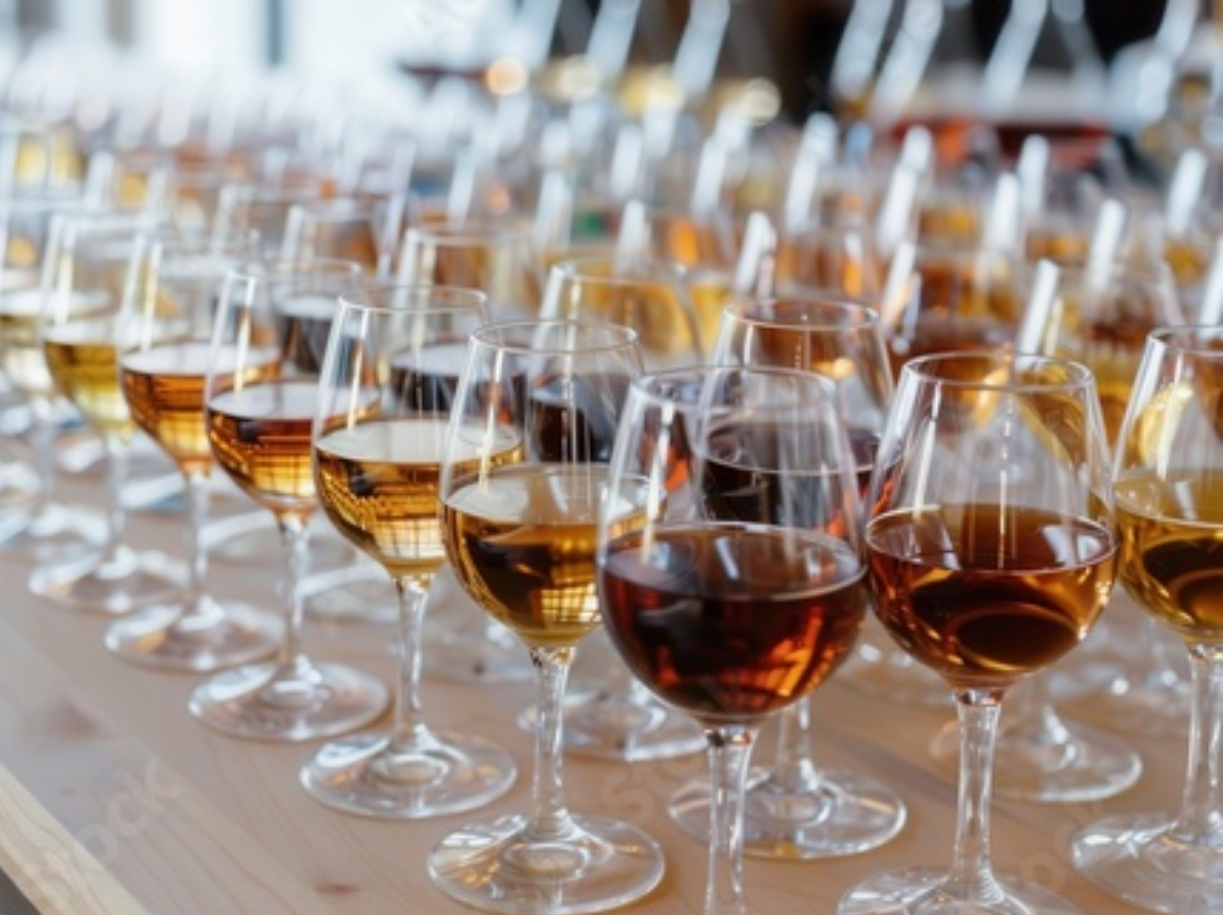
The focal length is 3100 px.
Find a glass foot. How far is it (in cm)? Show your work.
Pixel: (802, 816)
Edges: (671, 813), (905, 816)
Size in the image = sqrt((905 - 671)^2 + (816 - 813)^2) = 234 px
Real size: about 6.8 cm
Depth = focal length * real size / size in the image = 3100 * 6.8 / 234 = 90.1 cm
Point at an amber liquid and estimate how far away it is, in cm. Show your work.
Pixel: (734, 614)
Edges: (605, 611), (862, 617)
Size in the image = sqrt((862 - 605)^2 + (617 - 611)^2) = 257 px
Real size: about 6.5 cm
Depth = focal length * real size / size in the image = 3100 * 6.5 / 257 = 78.4 cm
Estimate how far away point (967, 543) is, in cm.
81.1
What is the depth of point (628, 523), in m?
0.78
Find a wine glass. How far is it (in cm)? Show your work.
Pixel: (540, 594)
Edges: (534, 326), (545, 913)
Size in the image = sqrt((545 - 534)^2 + (913 - 326)^2) = 587 px
Real size: about 16.1 cm
Depth = focal length * real size / size in the image = 3100 * 16.1 / 587 = 85.0 cm
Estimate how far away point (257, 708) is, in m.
0.98
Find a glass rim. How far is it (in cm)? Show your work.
Pixel: (999, 360)
Edges: (902, 366), (1096, 377)
Size in the image = sqrt((1096 - 902)^2 + (377 - 366)^2) = 194 px
Real size: about 5.1 cm
Depth = focal length * real size / size in the image = 3100 * 5.1 / 194 = 81.5 cm
